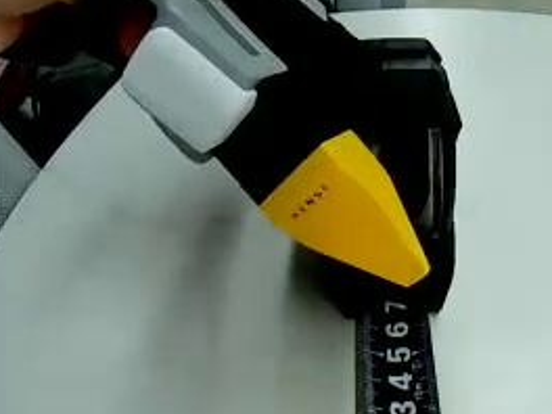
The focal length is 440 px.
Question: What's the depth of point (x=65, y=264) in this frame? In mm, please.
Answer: Measured from the camera, point (x=65, y=264) is 240 millimetres away.

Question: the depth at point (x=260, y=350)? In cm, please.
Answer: Measured from the camera, point (x=260, y=350) is 17.0 centimetres away.

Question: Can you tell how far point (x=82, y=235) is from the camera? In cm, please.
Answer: From the lens, point (x=82, y=235) is about 25.6 centimetres away.

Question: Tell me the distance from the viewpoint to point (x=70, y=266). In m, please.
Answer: From where the picture was taken, point (x=70, y=266) is about 0.237 metres away.

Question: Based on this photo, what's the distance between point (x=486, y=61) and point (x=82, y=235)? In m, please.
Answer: Point (x=486, y=61) and point (x=82, y=235) are 0.324 metres apart.

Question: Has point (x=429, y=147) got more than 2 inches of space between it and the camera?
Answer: yes

